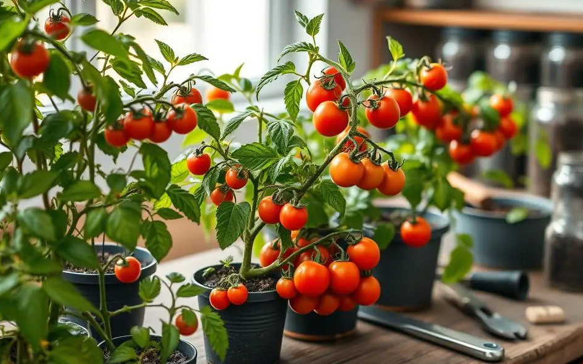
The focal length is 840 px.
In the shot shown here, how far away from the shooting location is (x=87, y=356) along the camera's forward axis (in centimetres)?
80

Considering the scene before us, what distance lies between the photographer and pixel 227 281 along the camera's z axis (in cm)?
104

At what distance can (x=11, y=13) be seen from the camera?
82cm

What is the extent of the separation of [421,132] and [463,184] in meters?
0.48

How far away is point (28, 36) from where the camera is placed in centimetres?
74

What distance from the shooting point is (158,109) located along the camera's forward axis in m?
0.83

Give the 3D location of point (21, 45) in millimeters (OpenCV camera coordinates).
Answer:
(-234, -118, 728)

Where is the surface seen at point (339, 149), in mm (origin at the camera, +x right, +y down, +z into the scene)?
(57, -38, 987)

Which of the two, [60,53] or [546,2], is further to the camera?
[546,2]

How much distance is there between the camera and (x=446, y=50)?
207 cm

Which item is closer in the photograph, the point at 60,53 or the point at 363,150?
the point at 60,53

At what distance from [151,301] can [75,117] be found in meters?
0.22

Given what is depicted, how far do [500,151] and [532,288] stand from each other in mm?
597

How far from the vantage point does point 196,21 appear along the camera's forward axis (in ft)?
6.65

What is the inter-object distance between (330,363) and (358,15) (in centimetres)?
116

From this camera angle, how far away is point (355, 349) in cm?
117

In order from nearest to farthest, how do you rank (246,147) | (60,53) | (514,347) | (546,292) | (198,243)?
(60,53) < (246,147) < (514,347) < (546,292) < (198,243)

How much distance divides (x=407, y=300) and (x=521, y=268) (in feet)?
1.20

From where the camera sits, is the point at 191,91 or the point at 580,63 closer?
the point at 191,91

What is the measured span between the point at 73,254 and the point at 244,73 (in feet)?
4.34

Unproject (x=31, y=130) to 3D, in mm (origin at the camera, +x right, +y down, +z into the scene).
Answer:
(-433, -85, 1402)

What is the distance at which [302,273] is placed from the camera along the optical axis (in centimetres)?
99

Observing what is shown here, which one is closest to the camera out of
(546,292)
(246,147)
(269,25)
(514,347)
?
(246,147)
